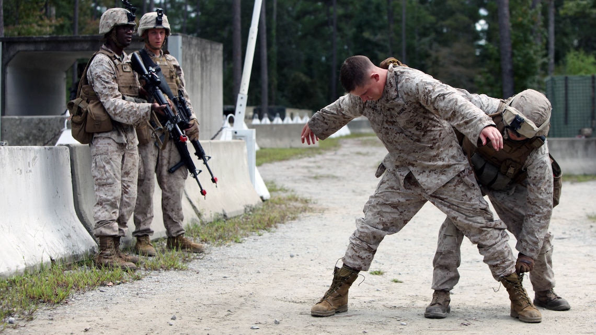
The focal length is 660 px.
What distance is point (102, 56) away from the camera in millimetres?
5449

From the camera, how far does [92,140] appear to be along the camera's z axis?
5.44 m

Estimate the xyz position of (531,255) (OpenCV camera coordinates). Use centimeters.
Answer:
(151, 57, 427)

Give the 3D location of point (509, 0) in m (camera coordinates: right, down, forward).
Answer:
(9.84, -7.76, 30.66)

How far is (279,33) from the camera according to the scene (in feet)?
245

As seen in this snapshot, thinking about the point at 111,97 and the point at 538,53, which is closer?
the point at 111,97

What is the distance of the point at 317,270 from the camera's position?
19.2 ft

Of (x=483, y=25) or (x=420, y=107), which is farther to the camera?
(x=483, y=25)

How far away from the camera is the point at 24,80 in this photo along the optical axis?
652 inches

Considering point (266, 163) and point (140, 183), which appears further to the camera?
point (266, 163)

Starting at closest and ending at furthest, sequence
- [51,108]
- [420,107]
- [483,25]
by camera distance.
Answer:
[420,107]
[51,108]
[483,25]

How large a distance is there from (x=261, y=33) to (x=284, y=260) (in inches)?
1229

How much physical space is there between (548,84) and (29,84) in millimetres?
13822

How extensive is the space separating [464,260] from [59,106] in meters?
14.5

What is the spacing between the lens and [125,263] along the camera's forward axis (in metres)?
5.39

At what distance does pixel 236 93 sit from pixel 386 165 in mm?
23528

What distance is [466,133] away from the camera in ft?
12.5

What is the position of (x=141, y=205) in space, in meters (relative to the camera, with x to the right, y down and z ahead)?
(-1.44, 0.35, 6.07)

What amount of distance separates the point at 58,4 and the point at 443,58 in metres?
35.7

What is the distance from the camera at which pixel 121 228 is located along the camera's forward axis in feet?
18.8

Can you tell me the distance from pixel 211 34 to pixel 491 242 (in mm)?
73305

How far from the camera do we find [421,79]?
404 centimetres

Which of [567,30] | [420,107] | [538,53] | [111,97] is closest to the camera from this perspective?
[420,107]
